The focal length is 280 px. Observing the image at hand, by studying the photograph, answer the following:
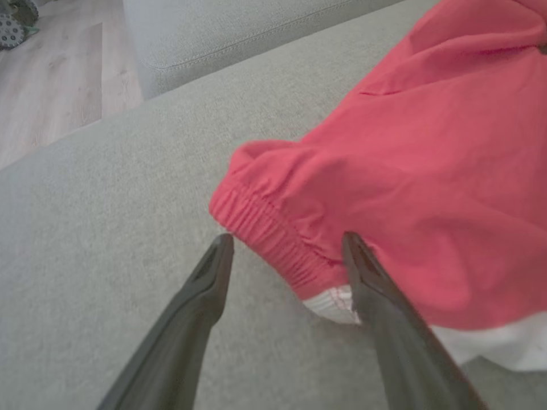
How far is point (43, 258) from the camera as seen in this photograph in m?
0.193

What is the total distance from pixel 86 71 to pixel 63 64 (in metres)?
0.256

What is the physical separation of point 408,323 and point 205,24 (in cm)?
51.7

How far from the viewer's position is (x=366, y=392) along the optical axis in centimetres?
11.0

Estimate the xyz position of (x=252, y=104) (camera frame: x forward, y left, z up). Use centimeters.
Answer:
(24.4, 1.8, 8.6)

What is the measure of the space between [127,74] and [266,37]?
1.040m

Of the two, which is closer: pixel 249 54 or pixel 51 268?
pixel 51 268

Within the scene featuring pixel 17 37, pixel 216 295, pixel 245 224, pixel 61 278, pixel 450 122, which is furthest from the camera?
pixel 17 37

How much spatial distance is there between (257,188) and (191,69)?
40.4 centimetres

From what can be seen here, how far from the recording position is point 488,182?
10.8 cm

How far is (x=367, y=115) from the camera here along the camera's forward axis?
0.146 m

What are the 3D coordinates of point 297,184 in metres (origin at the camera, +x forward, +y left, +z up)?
(0.101, -0.009, 0.007)

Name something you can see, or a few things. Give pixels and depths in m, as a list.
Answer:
- gathered waistband [274, 239]: 0.104 m

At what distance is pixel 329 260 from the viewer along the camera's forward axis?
108 millimetres

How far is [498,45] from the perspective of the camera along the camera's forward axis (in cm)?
16.3

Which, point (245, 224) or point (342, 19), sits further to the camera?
point (342, 19)

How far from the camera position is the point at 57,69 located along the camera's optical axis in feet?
4.745

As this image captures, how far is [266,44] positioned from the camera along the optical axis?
0.445 metres
